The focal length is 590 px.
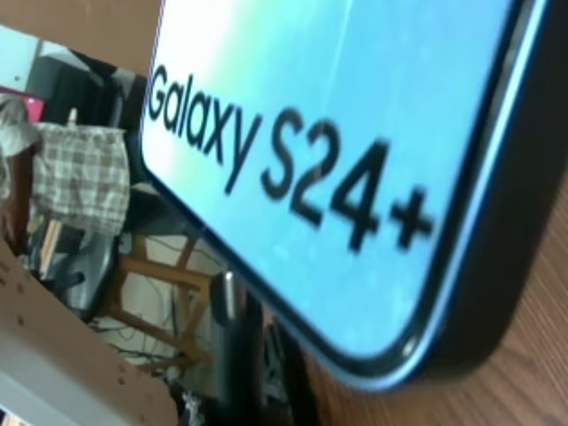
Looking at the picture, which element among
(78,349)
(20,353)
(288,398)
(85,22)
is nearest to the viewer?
(20,353)

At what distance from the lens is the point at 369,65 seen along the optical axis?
0.149 ft

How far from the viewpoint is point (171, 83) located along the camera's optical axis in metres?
0.087

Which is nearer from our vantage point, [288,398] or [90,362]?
[90,362]

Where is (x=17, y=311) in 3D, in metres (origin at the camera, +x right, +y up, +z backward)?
(-0.138, -0.051, -0.293)

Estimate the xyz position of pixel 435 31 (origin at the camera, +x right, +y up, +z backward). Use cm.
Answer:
(1.0, 1.2, -4.0)

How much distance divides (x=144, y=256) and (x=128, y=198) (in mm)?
392

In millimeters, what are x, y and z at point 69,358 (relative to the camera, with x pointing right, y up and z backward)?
(-121, -82, -320)

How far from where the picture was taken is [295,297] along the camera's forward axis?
5.1 cm

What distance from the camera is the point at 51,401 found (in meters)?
0.323

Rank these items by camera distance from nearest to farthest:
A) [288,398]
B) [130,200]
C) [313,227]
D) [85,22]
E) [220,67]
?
[313,227]
[220,67]
[288,398]
[85,22]
[130,200]

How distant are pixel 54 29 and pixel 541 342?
2.177ft

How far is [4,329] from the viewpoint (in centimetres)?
28.7

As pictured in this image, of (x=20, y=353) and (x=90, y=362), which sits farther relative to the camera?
(x=90, y=362)

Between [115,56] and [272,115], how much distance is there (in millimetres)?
772

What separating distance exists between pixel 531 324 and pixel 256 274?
32.3 cm

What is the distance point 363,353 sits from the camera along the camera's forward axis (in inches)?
1.66

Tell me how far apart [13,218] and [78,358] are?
1483 millimetres

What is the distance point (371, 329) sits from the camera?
42 mm

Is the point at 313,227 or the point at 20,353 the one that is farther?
the point at 20,353

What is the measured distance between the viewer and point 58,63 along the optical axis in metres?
3.492

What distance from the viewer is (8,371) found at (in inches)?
11.86

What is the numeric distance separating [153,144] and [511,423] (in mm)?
315
